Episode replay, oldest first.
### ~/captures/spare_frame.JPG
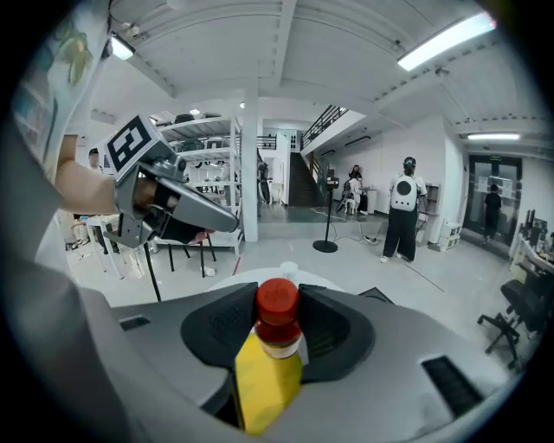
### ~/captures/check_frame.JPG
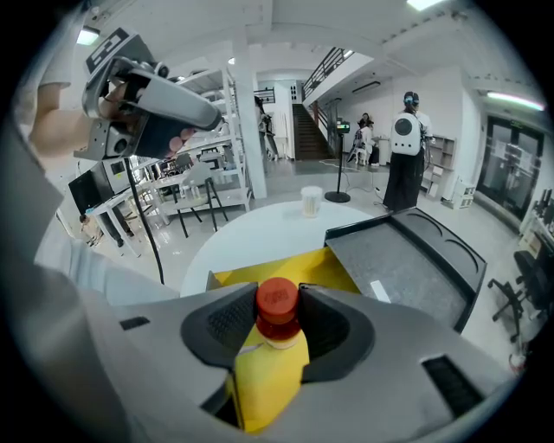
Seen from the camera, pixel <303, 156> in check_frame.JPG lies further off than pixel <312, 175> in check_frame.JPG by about 1.80 m.
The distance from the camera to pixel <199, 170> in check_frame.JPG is 1.40 m.
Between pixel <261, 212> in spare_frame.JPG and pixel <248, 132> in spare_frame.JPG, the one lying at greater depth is pixel <261, 212> in spare_frame.JPG.
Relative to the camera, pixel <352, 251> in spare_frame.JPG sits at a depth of 1.99 m.
